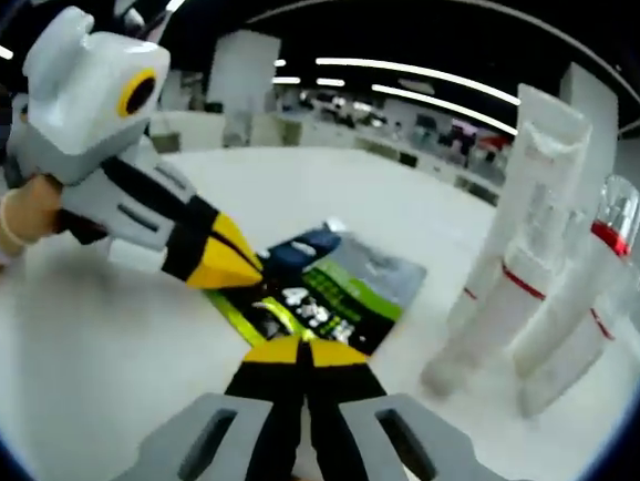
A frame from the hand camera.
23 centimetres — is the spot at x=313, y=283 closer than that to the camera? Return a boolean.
true
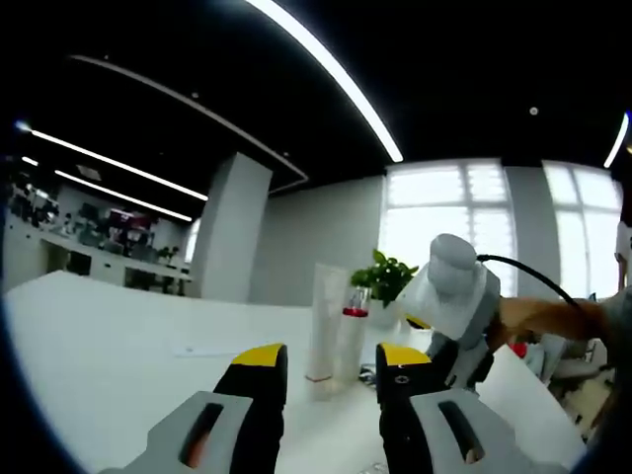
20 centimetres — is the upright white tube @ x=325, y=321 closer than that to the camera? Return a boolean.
false
